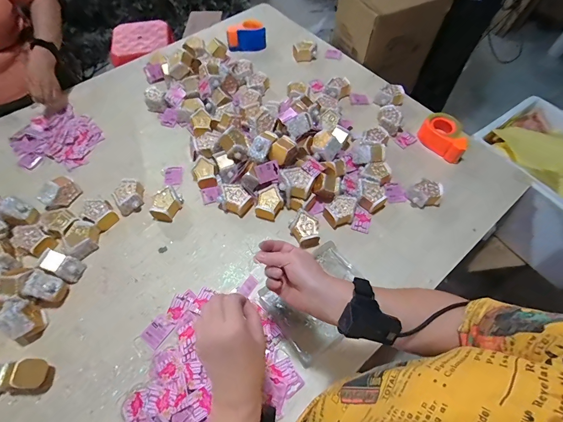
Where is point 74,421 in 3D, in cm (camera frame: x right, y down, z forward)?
(-38.6, 39.3, 56.2)

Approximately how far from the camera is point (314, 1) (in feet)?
8.037

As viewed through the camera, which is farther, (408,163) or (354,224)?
(408,163)

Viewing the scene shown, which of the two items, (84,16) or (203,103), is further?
(84,16)

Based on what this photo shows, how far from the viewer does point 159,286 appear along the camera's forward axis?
67.6cm

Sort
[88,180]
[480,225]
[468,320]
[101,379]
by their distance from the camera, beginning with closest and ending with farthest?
[468,320] < [101,379] < [480,225] < [88,180]

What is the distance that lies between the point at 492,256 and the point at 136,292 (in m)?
1.082

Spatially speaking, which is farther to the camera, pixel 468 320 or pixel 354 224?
pixel 354 224

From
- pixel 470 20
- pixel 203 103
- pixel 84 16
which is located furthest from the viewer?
pixel 84 16

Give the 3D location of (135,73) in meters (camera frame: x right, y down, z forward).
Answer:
(-0.485, -0.460, 1.004)

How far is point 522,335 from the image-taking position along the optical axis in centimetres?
29.2

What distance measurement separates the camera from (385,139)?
0.845 m

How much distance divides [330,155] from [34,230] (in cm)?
72.6

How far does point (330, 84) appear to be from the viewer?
951 millimetres

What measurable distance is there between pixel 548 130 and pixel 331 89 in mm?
739

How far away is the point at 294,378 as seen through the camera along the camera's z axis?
586 millimetres

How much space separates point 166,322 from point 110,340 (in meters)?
0.117

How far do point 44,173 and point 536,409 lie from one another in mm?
1058

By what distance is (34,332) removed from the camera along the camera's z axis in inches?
24.69

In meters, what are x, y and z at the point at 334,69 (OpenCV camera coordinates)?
(0.192, -0.508, 1.084)

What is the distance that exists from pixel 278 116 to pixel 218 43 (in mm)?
446

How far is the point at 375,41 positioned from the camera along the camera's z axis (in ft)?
3.880

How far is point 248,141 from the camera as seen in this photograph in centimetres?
79.0
